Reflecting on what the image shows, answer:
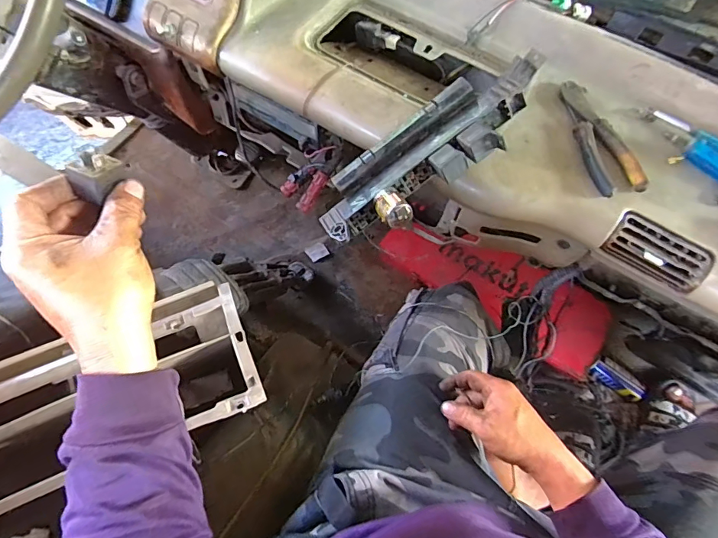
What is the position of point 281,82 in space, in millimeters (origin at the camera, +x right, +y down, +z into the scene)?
(-98, -238, 570)

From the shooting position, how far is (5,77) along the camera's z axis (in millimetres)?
494

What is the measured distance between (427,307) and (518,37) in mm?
383

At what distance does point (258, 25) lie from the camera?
1.942 feet

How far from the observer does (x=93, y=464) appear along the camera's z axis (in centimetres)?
29.3

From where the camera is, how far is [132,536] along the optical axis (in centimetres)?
29.5

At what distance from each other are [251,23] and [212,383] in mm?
522

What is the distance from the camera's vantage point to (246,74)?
23.27 inches

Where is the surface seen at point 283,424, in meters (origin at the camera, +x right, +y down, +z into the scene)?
(-0.106, 0.219, 0.626)

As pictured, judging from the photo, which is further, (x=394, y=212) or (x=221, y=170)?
(x=221, y=170)

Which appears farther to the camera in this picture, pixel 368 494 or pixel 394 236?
pixel 394 236

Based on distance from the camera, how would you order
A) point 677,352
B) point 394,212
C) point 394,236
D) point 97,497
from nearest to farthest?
point 97,497 → point 394,212 → point 677,352 → point 394,236

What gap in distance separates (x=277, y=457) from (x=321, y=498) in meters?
0.12

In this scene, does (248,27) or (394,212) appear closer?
(394,212)

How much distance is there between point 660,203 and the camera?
0.50 meters

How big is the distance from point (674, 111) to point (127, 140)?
1274 mm

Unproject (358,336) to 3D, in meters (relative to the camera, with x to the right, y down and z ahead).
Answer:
(-0.001, 0.151, 0.989)

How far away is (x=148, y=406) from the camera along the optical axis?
1.050ft

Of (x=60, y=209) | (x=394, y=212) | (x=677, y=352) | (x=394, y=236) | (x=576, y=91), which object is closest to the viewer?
(x=60, y=209)

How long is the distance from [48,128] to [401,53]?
1.98 m

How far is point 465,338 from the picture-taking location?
2.040ft

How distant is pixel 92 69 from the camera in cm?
69.7

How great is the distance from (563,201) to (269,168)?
0.80 meters
